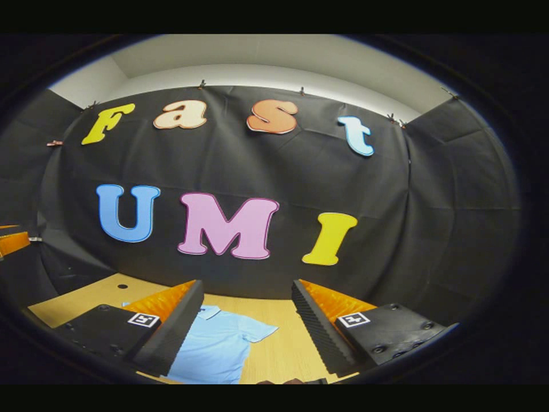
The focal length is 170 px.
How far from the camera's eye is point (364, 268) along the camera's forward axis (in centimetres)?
77.1

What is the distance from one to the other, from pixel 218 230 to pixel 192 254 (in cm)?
17.0

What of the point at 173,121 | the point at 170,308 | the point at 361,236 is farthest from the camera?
the point at 361,236

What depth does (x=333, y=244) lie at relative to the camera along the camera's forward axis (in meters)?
0.71

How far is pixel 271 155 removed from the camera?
0.63 meters

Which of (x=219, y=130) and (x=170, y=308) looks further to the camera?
(x=219, y=130)

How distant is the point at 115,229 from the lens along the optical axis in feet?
1.66

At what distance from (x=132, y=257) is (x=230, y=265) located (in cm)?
48.4

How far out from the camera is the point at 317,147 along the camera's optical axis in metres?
0.65

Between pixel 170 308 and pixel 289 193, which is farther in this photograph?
pixel 289 193

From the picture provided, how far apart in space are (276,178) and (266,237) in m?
0.26

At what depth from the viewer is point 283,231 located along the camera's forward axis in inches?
26.66

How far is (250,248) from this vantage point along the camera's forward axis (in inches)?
26.11

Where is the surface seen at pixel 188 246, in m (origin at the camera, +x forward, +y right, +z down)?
(0.610, -0.338, 0.179)

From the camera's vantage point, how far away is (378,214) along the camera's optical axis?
0.73 m

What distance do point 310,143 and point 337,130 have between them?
17.2cm

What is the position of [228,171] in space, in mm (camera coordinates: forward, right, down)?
(605, -163, -145)

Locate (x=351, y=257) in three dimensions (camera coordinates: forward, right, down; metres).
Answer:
(0.748, 0.391, 0.269)

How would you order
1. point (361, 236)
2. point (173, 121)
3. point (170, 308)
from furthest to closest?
point (361, 236)
point (173, 121)
point (170, 308)

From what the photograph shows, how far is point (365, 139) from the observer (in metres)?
0.67

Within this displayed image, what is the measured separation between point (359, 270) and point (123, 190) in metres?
1.22

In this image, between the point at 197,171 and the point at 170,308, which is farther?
the point at 197,171

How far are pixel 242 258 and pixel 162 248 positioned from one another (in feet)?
1.15
